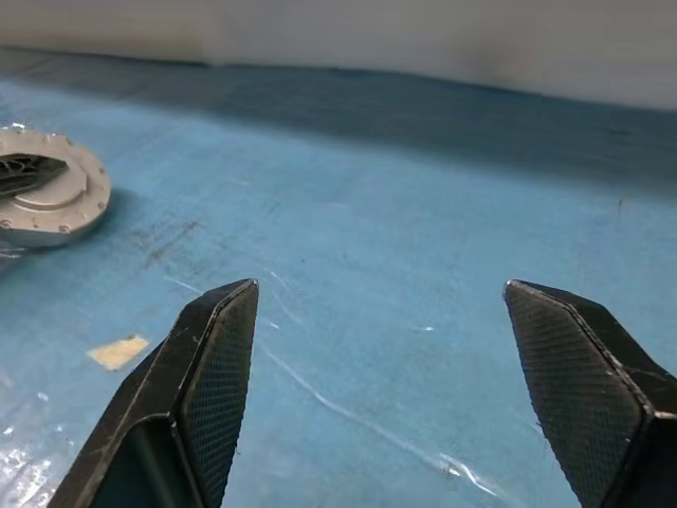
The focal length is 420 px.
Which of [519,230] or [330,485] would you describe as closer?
[330,485]

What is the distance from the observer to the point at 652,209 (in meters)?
0.297

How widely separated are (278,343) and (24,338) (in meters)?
0.163

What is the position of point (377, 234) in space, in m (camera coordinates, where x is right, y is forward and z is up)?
(0.033, 0.305, 0.014)

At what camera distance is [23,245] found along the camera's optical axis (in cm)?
30.6

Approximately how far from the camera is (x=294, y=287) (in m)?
0.274

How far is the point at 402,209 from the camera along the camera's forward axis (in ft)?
1.065

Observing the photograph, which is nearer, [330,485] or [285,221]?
[330,485]

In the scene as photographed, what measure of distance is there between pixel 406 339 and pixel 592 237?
0.155m

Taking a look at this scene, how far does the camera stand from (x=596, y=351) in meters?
0.069

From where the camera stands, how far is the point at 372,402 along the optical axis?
0.677 feet

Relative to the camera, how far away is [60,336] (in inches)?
10.18

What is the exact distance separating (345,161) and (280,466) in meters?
0.267

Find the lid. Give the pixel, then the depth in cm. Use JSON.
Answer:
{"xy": [65, 200], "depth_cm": 30.3}

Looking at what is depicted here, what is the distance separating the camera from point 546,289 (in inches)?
3.51

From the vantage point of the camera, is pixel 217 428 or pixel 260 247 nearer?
pixel 217 428

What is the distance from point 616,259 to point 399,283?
5.48 inches

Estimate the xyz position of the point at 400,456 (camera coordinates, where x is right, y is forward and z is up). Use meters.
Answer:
(0.031, 0.185, -0.090)
